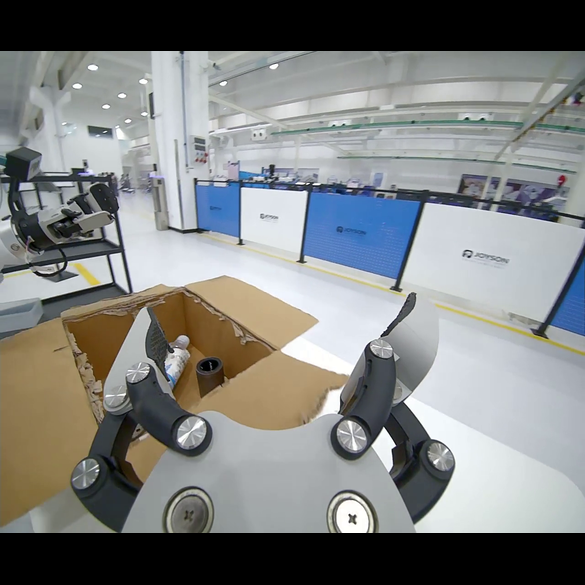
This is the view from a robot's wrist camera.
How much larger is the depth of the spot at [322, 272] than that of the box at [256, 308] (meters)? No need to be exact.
2.5 m
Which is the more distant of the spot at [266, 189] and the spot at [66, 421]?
the spot at [266, 189]
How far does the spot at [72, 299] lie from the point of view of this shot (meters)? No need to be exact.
1.3 m
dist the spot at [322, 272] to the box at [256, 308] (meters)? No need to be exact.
2.6 m
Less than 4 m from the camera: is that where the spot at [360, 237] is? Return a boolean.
true
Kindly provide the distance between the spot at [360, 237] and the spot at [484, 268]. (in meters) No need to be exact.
1.4 m
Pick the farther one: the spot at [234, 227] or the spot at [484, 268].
the spot at [234, 227]
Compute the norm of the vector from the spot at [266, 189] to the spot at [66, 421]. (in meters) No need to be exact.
3.7 m
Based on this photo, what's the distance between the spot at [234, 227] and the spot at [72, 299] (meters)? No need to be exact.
3.1 m
